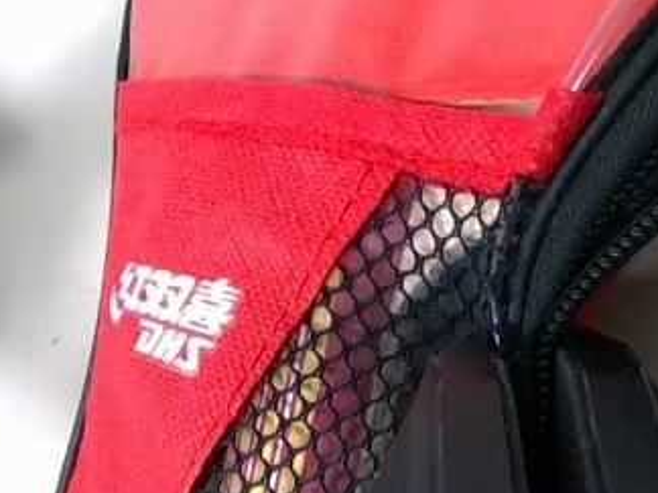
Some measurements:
Question: Is the striped handle at 285,467 nearer than 26 cm to the camera or not? Write 1 for yes and 0 for no.
Answer: 1

Question: What is the distance between the camera and pixel 378,262? In cm, please. Leave out the unit.
Answer: 10.5

Question: Please identify which of pixel 92,485 and pixel 451,94 is nearest the camera.
Answer: pixel 451,94

